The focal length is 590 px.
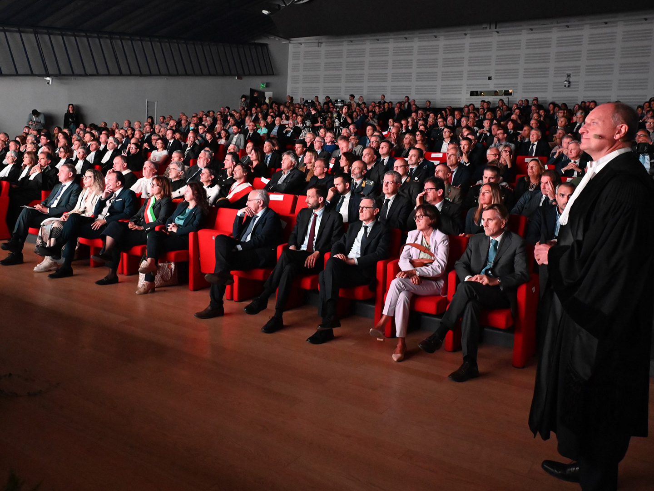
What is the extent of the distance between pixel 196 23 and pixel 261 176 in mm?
11540

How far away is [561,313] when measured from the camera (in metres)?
2.14

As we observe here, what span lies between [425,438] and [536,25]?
582 inches

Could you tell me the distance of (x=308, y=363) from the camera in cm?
355

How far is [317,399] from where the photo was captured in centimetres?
303

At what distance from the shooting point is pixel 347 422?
2.78 meters

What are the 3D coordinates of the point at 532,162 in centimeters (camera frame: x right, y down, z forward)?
(184, -74, 531)

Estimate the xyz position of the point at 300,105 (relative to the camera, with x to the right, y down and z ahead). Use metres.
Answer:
(-0.69, -3.68, 15.44)

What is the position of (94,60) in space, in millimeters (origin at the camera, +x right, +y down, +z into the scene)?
(-6405, -5079, 15986)

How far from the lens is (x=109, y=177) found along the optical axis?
604cm

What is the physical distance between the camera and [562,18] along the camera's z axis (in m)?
14.6

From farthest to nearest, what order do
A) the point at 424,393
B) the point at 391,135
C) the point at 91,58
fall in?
1. the point at 91,58
2. the point at 391,135
3. the point at 424,393

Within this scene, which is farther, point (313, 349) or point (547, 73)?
point (547, 73)

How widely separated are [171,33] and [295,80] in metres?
4.27

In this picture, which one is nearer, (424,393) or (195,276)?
(424,393)

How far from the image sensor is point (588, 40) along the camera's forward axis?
569 inches

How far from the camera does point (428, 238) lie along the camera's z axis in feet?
13.8

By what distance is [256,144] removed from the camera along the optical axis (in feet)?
29.4

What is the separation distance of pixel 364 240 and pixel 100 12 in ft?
45.0

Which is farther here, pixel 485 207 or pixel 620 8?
pixel 620 8

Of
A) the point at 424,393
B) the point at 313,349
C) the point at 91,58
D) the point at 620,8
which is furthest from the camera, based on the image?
the point at 91,58

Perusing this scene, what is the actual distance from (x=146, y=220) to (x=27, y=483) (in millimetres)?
3766

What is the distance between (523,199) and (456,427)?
2.94m
